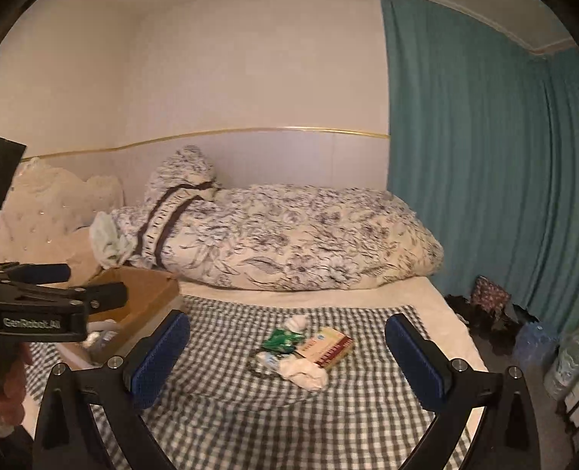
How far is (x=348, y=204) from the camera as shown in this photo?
90.7 cm

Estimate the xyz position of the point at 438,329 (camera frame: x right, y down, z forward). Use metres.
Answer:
(0.377, 0.233, 0.471)

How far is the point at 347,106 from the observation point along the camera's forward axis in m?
1.20

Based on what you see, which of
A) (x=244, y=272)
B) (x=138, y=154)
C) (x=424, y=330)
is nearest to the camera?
(x=424, y=330)

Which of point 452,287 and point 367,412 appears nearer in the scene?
point 367,412

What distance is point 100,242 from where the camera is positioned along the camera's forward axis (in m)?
0.72

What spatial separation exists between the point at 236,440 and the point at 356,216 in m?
0.77

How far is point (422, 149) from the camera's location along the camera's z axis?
1.23 m

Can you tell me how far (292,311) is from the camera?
0.60 metres

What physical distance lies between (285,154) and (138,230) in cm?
93.0

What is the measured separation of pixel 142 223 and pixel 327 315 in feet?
2.24

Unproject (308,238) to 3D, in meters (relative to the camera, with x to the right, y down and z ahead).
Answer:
(0.062, 0.011, 0.753)

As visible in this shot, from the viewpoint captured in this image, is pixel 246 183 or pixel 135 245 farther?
pixel 246 183

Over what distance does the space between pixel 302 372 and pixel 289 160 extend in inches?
46.92

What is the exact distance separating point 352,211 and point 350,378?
24.52 inches

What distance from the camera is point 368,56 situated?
1067 millimetres

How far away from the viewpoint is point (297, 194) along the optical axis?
94.1cm

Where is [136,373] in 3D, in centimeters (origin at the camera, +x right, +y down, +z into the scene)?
(-5.3, 4.7, 5.8)

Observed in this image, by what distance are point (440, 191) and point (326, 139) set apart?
80.1 centimetres

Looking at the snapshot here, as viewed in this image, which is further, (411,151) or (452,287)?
(452,287)

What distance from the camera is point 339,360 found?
41.6 centimetres

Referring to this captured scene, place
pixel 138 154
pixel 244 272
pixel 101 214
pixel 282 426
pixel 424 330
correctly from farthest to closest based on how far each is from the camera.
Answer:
pixel 138 154 > pixel 101 214 > pixel 244 272 > pixel 424 330 > pixel 282 426

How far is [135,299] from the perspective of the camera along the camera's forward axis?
505 mm
